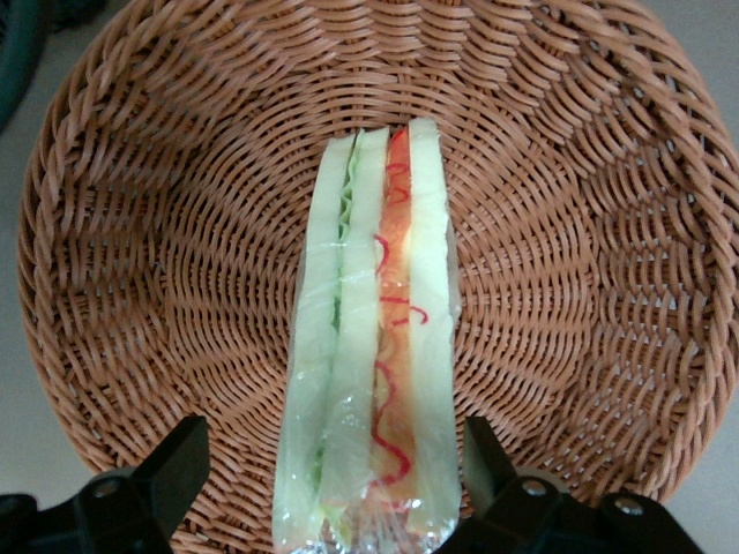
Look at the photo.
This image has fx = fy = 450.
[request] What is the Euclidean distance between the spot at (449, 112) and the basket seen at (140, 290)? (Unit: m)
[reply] 0.171 metres
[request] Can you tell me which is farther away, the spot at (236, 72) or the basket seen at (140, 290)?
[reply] the basket seen at (140, 290)
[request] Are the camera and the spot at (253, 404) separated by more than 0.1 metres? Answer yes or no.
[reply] yes
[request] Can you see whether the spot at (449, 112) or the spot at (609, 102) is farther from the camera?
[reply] the spot at (449, 112)
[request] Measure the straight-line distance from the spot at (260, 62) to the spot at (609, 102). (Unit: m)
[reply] 0.139 metres
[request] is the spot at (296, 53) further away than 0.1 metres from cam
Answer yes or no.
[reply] yes
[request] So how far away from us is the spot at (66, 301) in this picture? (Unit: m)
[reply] 0.197 metres
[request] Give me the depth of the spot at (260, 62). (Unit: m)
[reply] 0.188 metres
